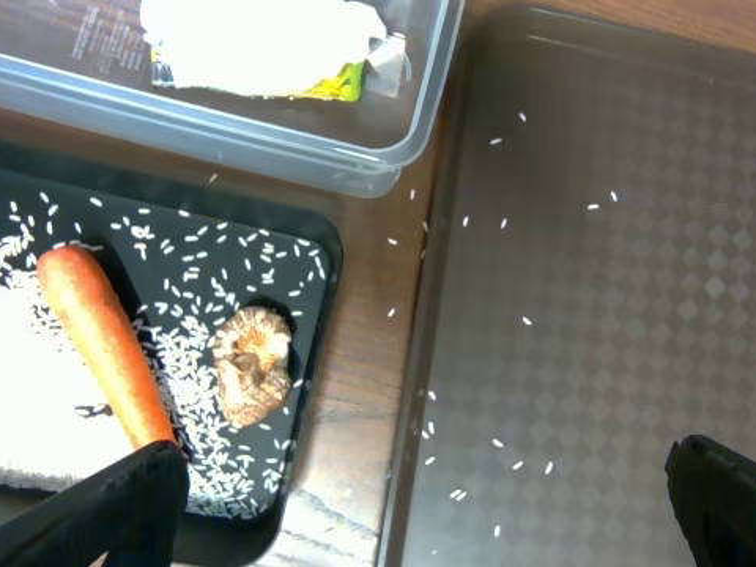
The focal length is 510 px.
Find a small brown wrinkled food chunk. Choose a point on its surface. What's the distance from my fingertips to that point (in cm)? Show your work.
Where the fingertips would meet: at (424, 465), depth ≈ 9.5 cm
Small brown wrinkled food chunk: at (252, 336), depth ≈ 28.2 cm
Ahead = object depth - fingertip depth = 28.2 - 9.5 = 18.7 cm
Right of the fingertips ≈ -9.7 cm
Down from the fingertips ≈ -0.5 cm
Straight-line distance = √(ahead² + right² + down²) = √(18.7² + (-9.7)² + (-0.5)²) = 21.1 cm
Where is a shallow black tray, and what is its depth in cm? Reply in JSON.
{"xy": [668, 156], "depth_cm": 34.1}
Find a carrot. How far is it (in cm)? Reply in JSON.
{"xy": [76, 289], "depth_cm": 26.5}
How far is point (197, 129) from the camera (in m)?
0.240
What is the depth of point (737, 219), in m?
0.342
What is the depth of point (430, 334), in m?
0.310
